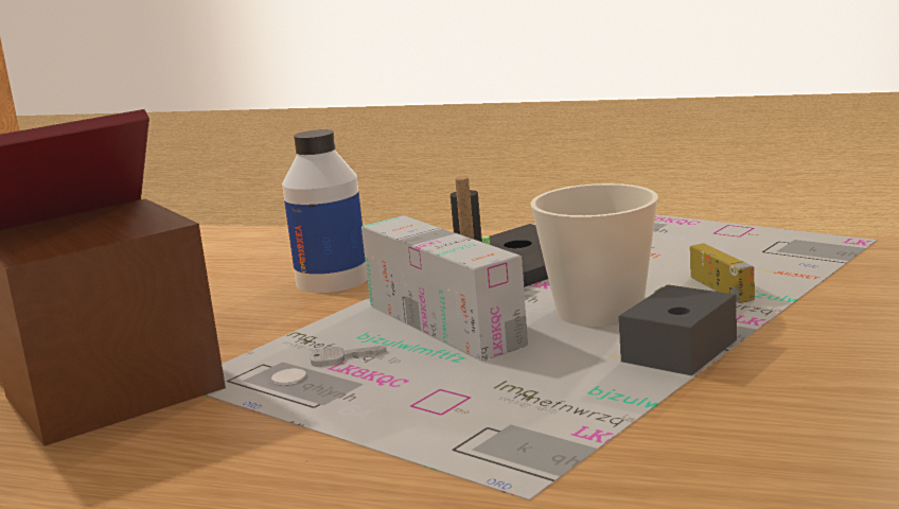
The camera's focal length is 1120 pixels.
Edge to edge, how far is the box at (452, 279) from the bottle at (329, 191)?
5.0 cm
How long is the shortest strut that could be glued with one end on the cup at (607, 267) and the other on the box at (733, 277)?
5.1 cm
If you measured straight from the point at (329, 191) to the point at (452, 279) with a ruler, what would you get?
17.0 cm
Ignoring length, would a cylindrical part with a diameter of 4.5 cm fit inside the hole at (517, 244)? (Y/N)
N
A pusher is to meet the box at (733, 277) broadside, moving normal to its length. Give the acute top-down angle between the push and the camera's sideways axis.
17°
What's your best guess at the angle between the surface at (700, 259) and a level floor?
90°
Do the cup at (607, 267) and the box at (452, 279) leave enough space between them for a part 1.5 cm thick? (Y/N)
Y
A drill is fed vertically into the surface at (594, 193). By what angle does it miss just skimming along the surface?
10°
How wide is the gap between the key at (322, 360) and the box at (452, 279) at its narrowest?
3.4 cm
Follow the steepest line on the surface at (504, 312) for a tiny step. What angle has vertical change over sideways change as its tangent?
90°
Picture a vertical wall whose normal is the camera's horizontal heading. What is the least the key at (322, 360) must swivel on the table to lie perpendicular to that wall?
85°
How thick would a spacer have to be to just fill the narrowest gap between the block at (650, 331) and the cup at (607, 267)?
2.3 cm
